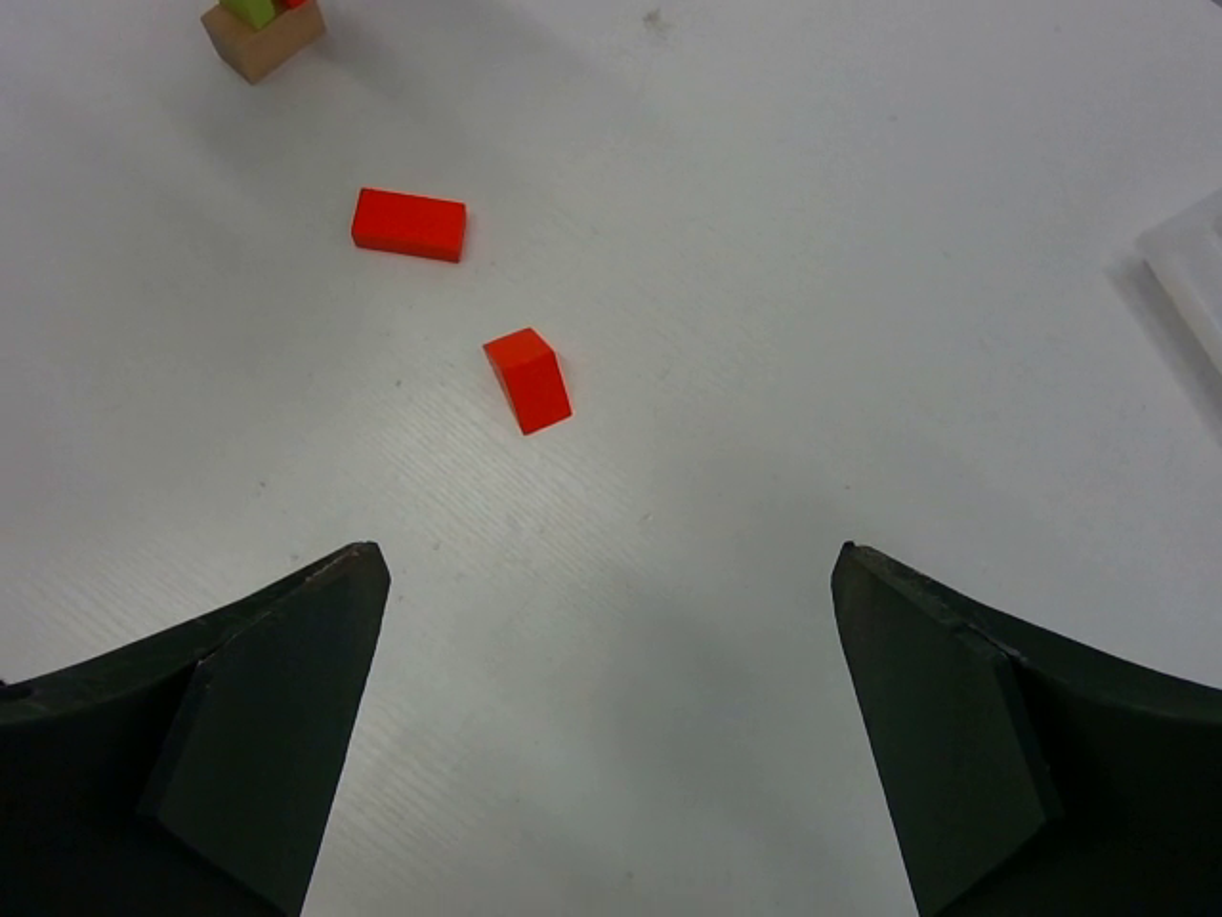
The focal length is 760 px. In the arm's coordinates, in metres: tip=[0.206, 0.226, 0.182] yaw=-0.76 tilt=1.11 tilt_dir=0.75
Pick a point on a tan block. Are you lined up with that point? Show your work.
Tan block: at (249, 48)
Going straight down, the gripper lands at: (561, 609)
Error right in the picture: about -0.152 m
Error up in the picture: about 0.258 m
Picture right, in the arm's axes = (cos(yaw), sin(yaw)) = (cos(-0.76), sin(-0.76)) = (0.725, -0.689)
Picture up, in the arm's axes = (-sin(yaw), cos(yaw)) = (0.689, 0.725)
Move = error right * picture right + error up * picture up = -0.152 * (0.725, -0.689) + 0.258 * (0.689, 0.725) = (0.068, 0.292) m
Goal = tip + move = (0.206, 0.226) + (0.068, 0.292) = (0.274, 0.518) m
Distance to move = sqrt(0.068^2 + 0.292^2) = 0.300 m
Lined up (within 0.02 m)? 0.300 >= 0.02, so no
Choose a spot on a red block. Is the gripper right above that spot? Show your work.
Red block: at (524, 362)
Going straight down, the gripper lands at: (561, 609)
Error right in the picture: about -0.018 m
Error up in the picture: about 0.104 m
Picture right, in the arm's axes = (cos(yaw), sin(yaw)) = (cos(-0.76), sin(-0.76)) = (0.725, -0.689)
Picture up, in the arm's axes = (-sin(yaw), cos(yaw)) = (0.689, 0.725)
Move = error right * picture right + error up * picture up = -0.018 * (0.725, -0.689) + 0.104 * (0.689, 0.725) = (0.059, 0.088) m
Goal = tip + move = (0.206, 0.226) + (0.059, 0.088) = (0.265, 0.314) m
Distance to move = sqrt(0.059^2 + 0.088^2) = 0.106 m
Lined up (within 0.02 m)? 0.106 >= 0.02, so no
